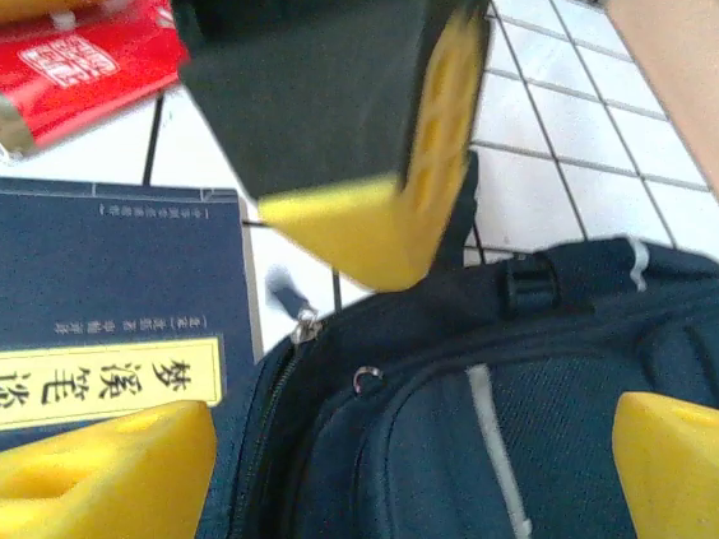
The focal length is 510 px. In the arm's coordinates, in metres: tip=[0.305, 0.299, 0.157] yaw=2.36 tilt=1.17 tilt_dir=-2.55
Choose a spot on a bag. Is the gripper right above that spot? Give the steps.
Bag: pixel (446, 408)
Going straight down, the gripper lands at: (280, 515)
Error right in the image ≈ 0.055 m
Error up in the image ≈ 0.037 m
Image right, in the arm's axes = (cos(yaw), sin(yaw)) = (cos(2.36), sin(2.36)) = (-0.710, 0.704)
Image up, in the arm's axes = (-sin(yaw), cos(yaw)) = (-0.704, -0.710)
Move = error right × image right + error up × image up = 0.055 × (-0.710, 0.704) + 0.037 × (-0.704, -0.710) = (-0.065, 0.012) m
New position = tip + move = (0.305, 0.299) + (-0.065, 0.012) = (0.240, 0.311) m
Distance to move = √((-0.065)² + 0.012²) = 0.066 m
Lined up (within 0.02 m)? 0.066 ≥ 0.02, so no
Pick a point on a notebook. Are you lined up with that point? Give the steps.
Notebook: pixel (121, 310)
Going straight down, the gripper lands at: (280, 515)
Error right in the image ≈ -0.072 m
Error up in the image ≈ 0.078 m
Image right, in the arm's axes = (cos(yaw), sin(yaw)) = (cos(2.36), sin(2.36)) = (-0.710, 0.704)
Image up, in the arm's axes = (-sin(yaw), cos(yaw)) = (-0.704, -0.710)
Move = error right × image right + error up × image up = -0.072 × (-0.710, 0.704) + 0.078 × (-0.704, -0.710) = (-0.004, -0.106) m
New position = tip + move = (0.305, 0.299) + (-0.004, -0.106) = (0.301, 0.193) m
Distance to move = √((-0.004)² + (-0.106)²) = 0.106 m
Lined up (within 0.02 m)? 0.106 ≥ 0.02, so no
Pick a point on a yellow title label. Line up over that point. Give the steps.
Yellow title label: pixel (87, 382)
Going straight down, the gripper lands at: (280, 515)
Error right in the image ≈ -0.074 m
Error up in the image ≈ 0.045 m
Image right, in the arm's axes = (cos(yaw), sin(yaw)) = (cos(2.36), sin(2.36)) = (-0.710, 0.704)
Image up, in the arm's axes = (-sin(yaw), cos(yaw)) = (-0.704, -0.710)
Move = error right × image right + error up × image up = -0.074 × (-0.710, 0.704) + 0.045 × (-0.704, -0.710) = (0.021, -0.084) m
New position = tip + move = (0.305, 0.299) + (0.021, -0.084) = (0.326, 0.215) m
Distance to move = √(0.021² + (-0.084)²) = 0.087 m
Lined up before moving (within 0.02 m)? 0.087 ≥ 0.02, so no
